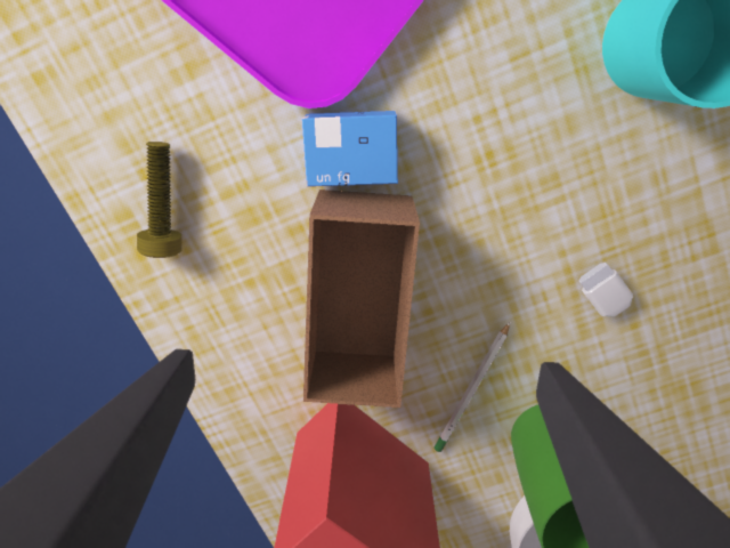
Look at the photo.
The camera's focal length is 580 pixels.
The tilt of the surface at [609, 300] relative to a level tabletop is 0 deg.
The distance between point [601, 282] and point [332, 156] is 217 millimeters.
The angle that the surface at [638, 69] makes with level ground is 90 deg.
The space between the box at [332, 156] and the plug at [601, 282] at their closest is 157 millimeters.
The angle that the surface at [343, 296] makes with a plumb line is 90 deg.
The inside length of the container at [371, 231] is 126 millimeters.
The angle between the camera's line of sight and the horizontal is 69 deg.
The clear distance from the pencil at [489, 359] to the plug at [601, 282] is 58 millimeters.
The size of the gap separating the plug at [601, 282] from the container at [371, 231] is 129 millimeters.
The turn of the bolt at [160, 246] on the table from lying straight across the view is 84 deg.
